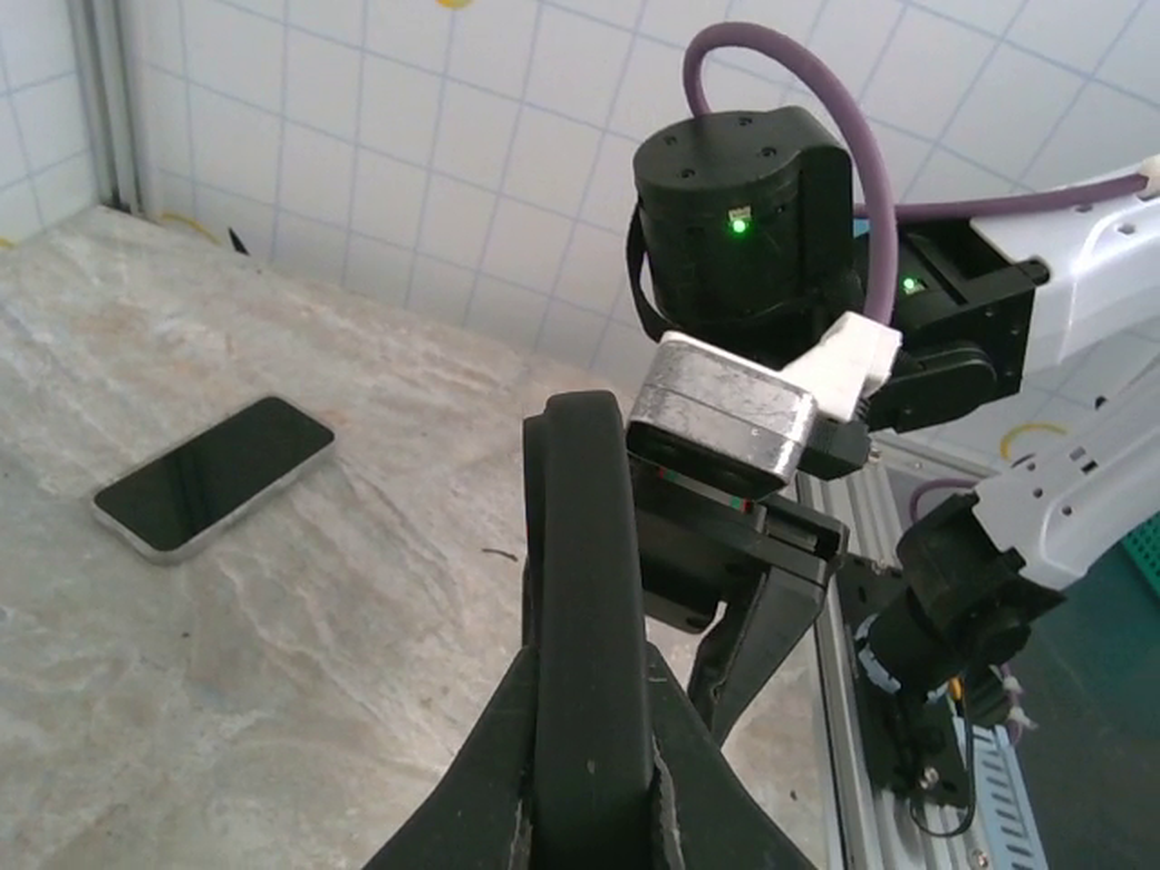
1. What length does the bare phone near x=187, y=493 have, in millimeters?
146 mm.
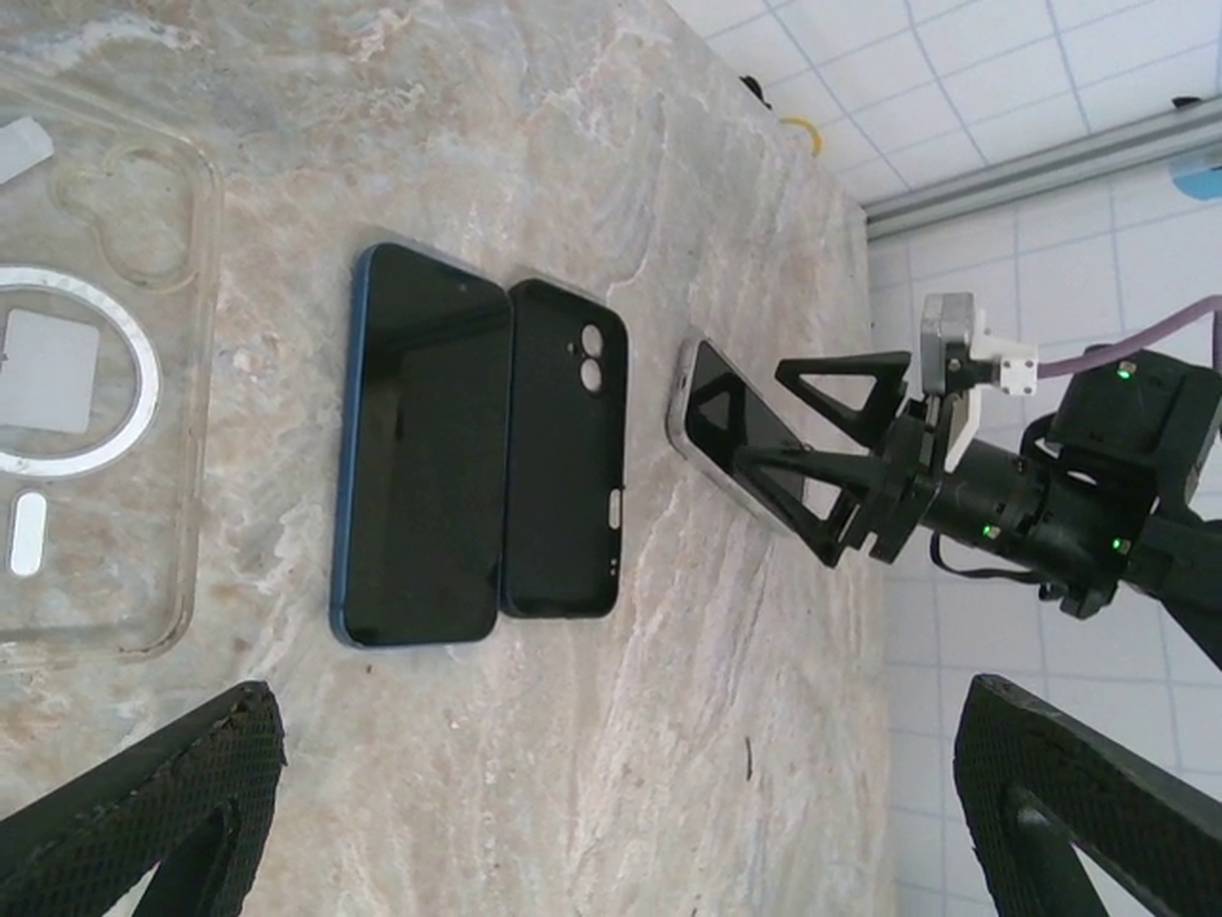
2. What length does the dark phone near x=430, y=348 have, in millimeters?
144 mm.
